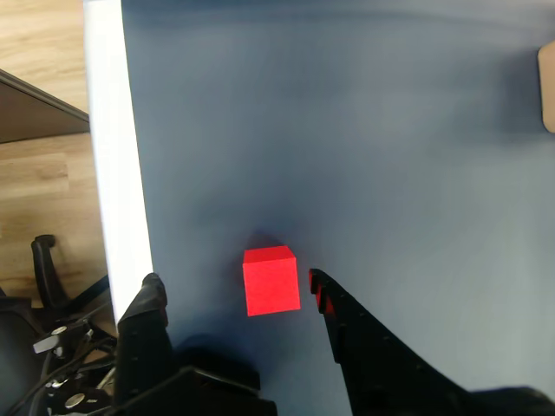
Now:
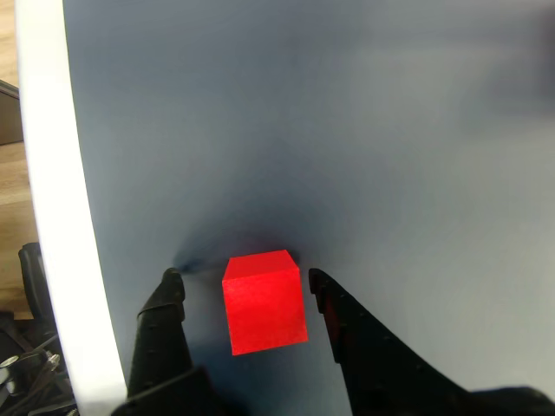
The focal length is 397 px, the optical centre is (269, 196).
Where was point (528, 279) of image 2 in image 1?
out of view
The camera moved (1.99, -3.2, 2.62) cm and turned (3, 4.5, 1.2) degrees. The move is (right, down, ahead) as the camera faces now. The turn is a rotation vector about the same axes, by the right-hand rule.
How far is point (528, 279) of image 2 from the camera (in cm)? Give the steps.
Same point in image 1: out of view, so can't triangulate
Depth ≈ 16.5 cm
